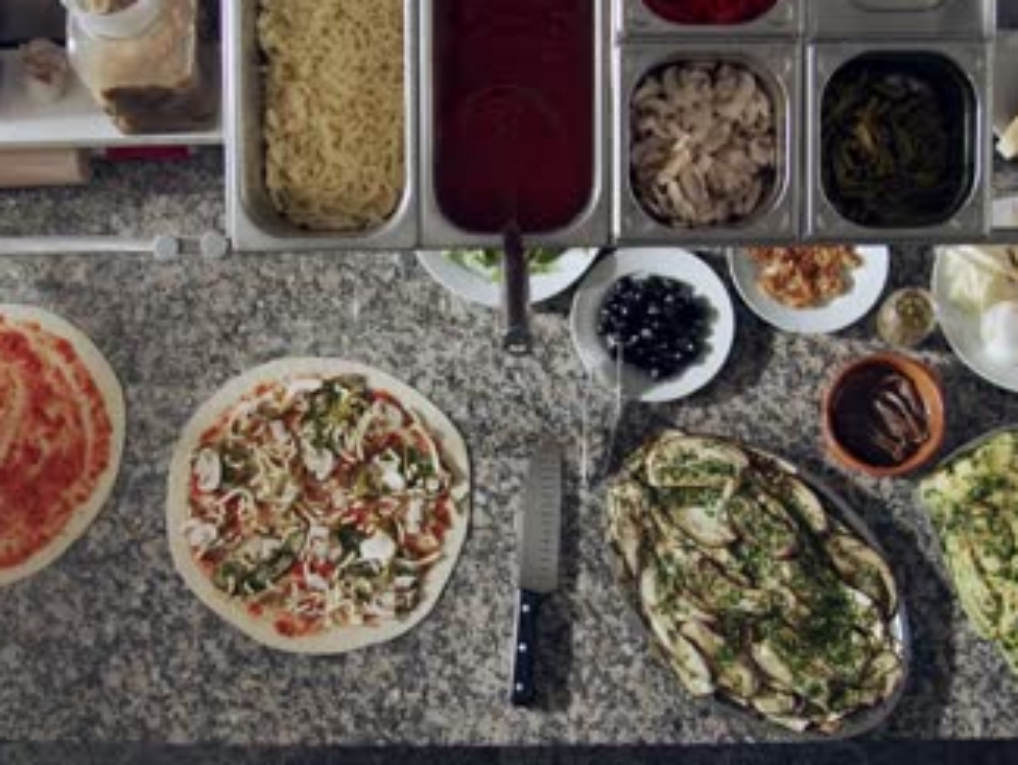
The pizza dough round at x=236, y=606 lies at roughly 7.4 ft from the camera.
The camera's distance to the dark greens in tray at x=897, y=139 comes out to 6.4 ft.
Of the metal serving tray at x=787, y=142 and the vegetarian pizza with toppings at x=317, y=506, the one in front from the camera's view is the metal serving tray.
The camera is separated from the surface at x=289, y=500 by 7.4 ft.
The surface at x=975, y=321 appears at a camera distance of 7.4 ft.
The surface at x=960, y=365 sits 7.4 ft from the camera.
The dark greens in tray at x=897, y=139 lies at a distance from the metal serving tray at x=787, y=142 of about 0.3 ft.
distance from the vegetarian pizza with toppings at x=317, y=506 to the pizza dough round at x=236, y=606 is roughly 0.4 ft
